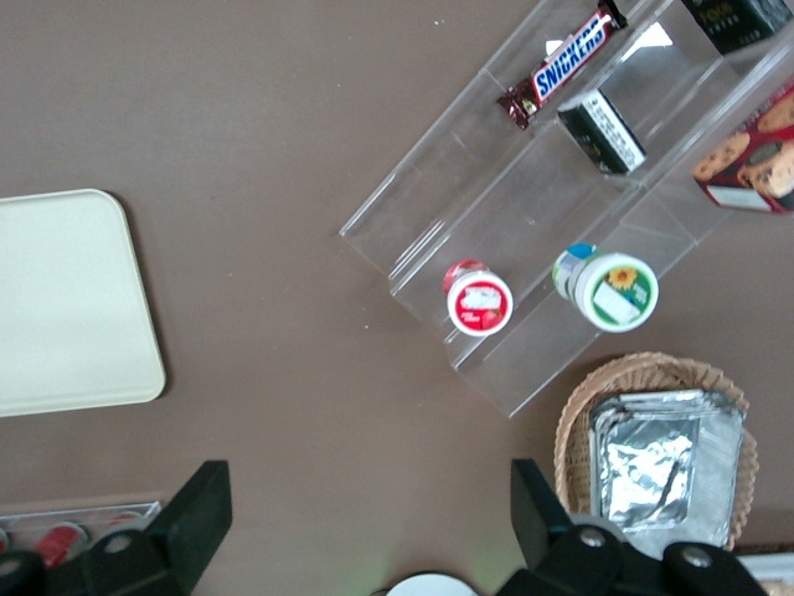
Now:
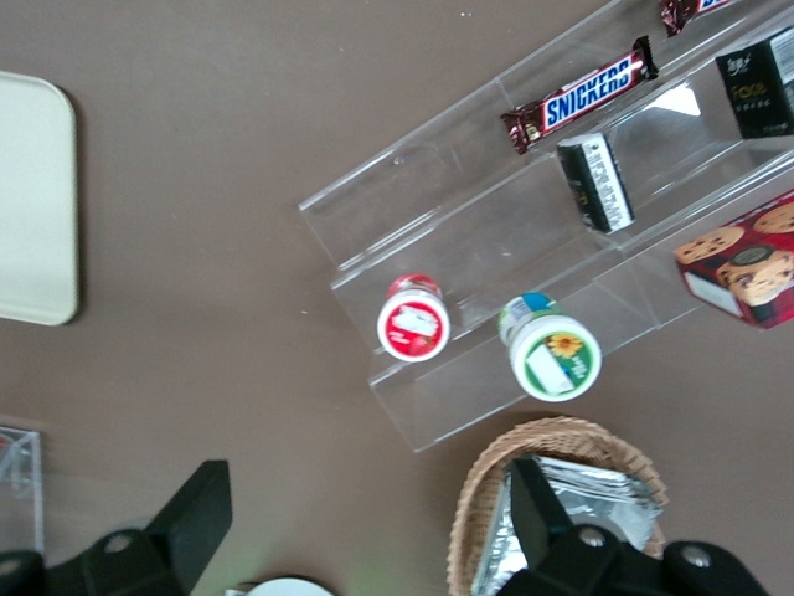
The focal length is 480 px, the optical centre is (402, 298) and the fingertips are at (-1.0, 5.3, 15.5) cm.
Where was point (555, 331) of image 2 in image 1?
[610, 267]
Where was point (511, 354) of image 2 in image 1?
[577, 299]
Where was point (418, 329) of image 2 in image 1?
[485, 305]
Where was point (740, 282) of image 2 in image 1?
[761, 179]
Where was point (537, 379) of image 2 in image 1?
[607, 314]
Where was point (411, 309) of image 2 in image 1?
[474, 289]
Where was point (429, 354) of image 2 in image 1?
[501, 323]
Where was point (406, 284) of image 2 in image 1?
[459, 271]
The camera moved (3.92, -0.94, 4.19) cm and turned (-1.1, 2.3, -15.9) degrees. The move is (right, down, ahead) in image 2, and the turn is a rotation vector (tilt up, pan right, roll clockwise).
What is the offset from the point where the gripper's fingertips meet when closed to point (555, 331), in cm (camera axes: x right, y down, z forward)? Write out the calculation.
Same point in image 1: (610, 267)
Lens distortion: small, but the point shifts too little to triangulate reliably
Depth by eye ≈ 29.9 cm
Right of the camera = (x - centre x) * depth / focal length = (555 - 402) * 29.9 / 480 = 9.5 cm
Down from the camera = (y - centre y) * depth / focal length = (331 - 298) * 29.9 / 480 = 2.1 cm
From the fingertips = (right, down, depth) - fingertips = (9.5, 2.1, 29.9) - (-1.0, 5.3, 15.5) = (10.5, -3.2, 14.4) cm
Between the fingers? no
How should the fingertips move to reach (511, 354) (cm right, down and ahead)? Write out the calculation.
Same point in image 1: (577, 299)
Lens distortion: small
With the camera's turn undone = (577, 299) rotated by (1.1, -2.3, 15.9) degrees = (550, 335)
Disparity in x = 550 - 511 = 39 px
Pixels from centre = 550 - 402 = 148 px
Depth = (focal length * move right - pixels from centre * move ahead) / disparity = (480 * 3.92 - 148 * 4.19) / 39 = (1881.6 - 620.12) / 39 = 1261.48 / 39 = 32.3 cm
Right of the camera = (x - centre x) * depth / focal length = (511 - 402) * 32.3 / 480 = 7.3 cm
Down from the camera = (y - centre y) * depth / focal length = (354 - 298) * 32.3 / 480 = 3.8 cm
From the fingertips = (right, down, depth) - fingertips = (7.3, 3.8, 32.3) - (-1.0, 5.3, 15.5) = (8.3, -1.5, 16.8) cm
Between the fingers? no
